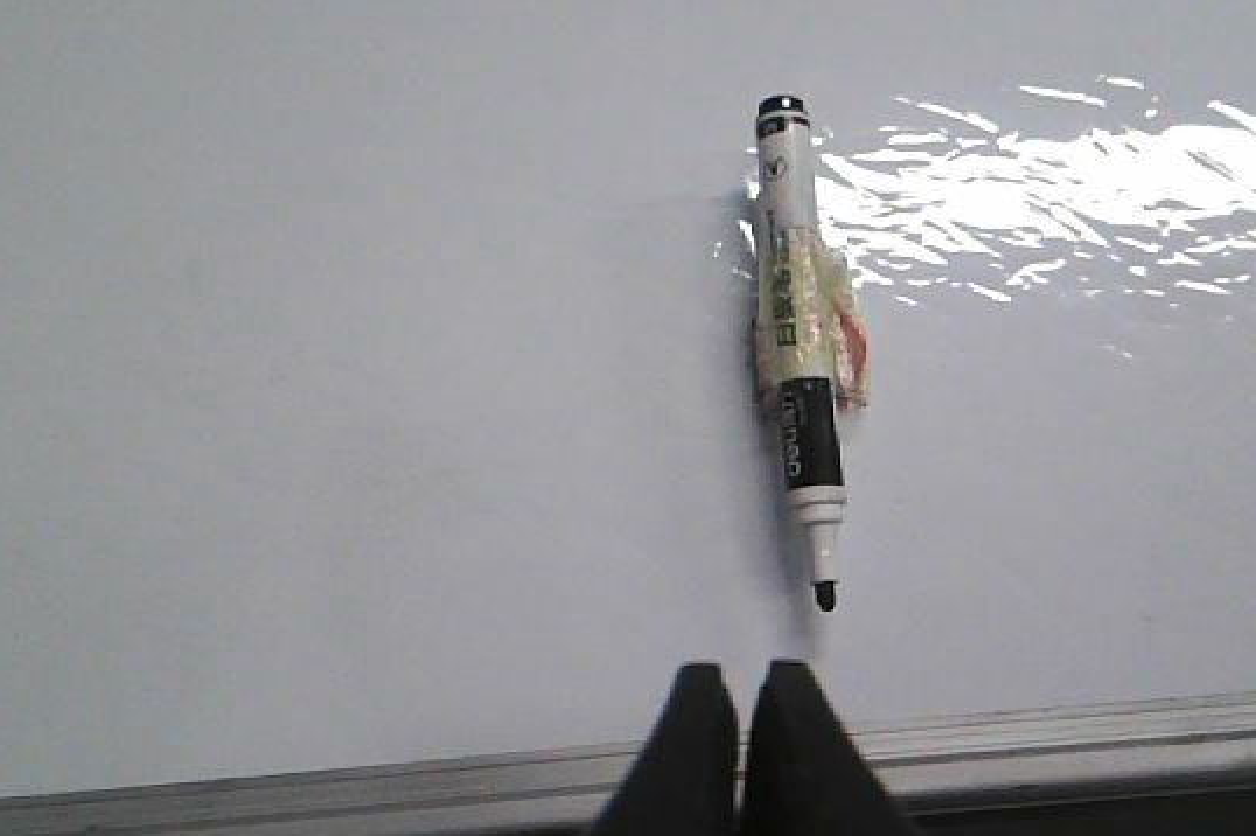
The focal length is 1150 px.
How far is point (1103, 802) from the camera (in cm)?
28.0
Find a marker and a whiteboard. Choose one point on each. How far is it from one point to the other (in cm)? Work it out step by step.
Marker: pixel (794, 314), depth ~ 28.8 cm
Whiteboard: pixel (384, 454), depth ~ 30.2 cm
Offset in the image plane ~ 11.3 cm
Depth offset = 30.2 - 28.8 = 1.4 cm
Distance = sqrt(offset in the image plane**2 + depth offset**2) = sqrt(11.3**2 + 1.4**2) = 11.4 cm
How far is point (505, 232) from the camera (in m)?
0.322
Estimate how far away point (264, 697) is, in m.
0.282
